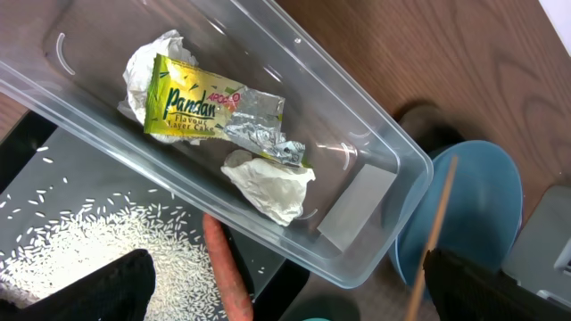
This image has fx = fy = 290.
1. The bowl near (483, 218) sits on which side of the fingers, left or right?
right
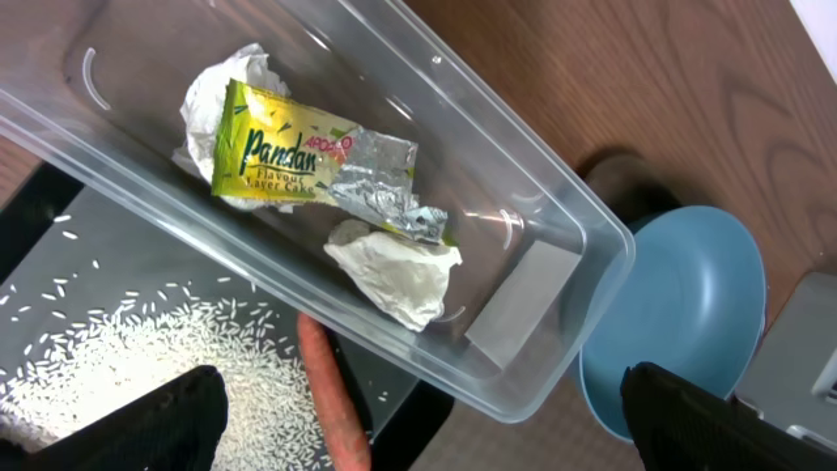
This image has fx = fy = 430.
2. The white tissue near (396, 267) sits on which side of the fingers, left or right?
left
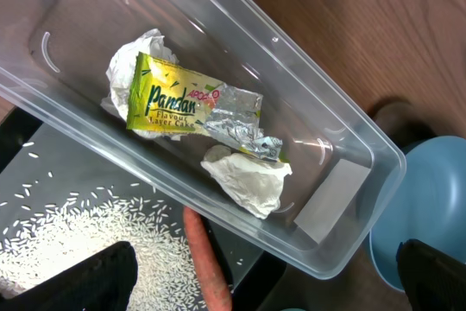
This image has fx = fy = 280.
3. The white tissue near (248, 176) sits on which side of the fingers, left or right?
left
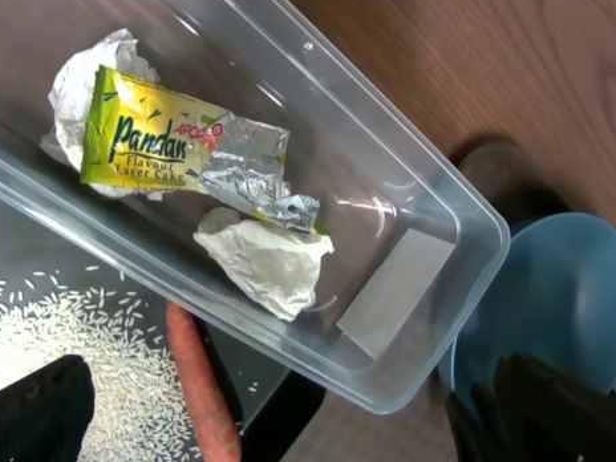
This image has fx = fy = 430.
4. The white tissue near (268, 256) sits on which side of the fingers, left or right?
left
